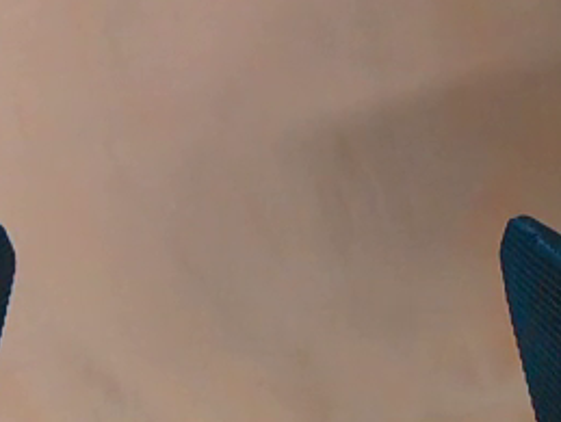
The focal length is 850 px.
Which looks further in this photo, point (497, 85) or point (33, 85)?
point (33, 85)

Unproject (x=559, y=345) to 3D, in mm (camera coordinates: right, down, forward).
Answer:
(39, 19, 122)

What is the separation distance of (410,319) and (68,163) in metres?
0.11

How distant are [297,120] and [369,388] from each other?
0.259 feet

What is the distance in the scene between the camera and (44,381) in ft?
0.94

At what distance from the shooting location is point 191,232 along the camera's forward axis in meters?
0.25

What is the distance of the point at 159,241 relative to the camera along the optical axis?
25.5cm

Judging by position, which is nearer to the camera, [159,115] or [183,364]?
[159,115]

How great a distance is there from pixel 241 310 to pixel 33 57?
9.7 centimetres

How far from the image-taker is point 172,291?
10.18 inches

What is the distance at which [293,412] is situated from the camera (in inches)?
10.10

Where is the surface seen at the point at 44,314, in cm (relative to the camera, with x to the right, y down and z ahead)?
(-7.6, 3.3, 27.9)

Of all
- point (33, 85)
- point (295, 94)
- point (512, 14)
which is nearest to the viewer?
point (512, 14)

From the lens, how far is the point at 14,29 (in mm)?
250

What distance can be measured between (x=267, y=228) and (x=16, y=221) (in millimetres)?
86

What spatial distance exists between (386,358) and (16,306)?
12.3 cm

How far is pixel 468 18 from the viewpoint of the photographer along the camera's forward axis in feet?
0.67

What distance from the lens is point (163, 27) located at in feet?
0.76

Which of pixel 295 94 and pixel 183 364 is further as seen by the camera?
pixel 183 364

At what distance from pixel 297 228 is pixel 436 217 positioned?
1.53 inches

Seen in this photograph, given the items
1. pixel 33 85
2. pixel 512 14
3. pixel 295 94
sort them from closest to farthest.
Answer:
pixel 512 14, pixel 295 94, pixel 33 85

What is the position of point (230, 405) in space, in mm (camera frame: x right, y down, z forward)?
(-15, 58, 264)

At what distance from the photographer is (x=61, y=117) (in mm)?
254
